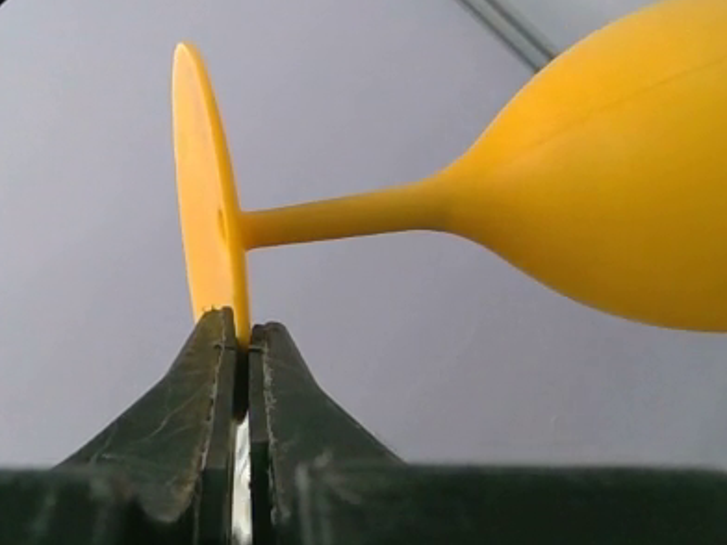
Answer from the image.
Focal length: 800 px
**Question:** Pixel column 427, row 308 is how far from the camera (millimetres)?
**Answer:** 916 millimetres

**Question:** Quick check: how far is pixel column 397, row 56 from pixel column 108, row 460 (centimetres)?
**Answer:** 89.1 centimetres

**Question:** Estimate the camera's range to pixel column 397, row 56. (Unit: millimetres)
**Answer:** 926 millimetres

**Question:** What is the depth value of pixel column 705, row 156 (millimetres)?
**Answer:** 141 millimetres

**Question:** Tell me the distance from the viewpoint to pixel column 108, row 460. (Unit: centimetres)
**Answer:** 7.9 centimetres

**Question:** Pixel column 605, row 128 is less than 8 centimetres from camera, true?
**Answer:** no

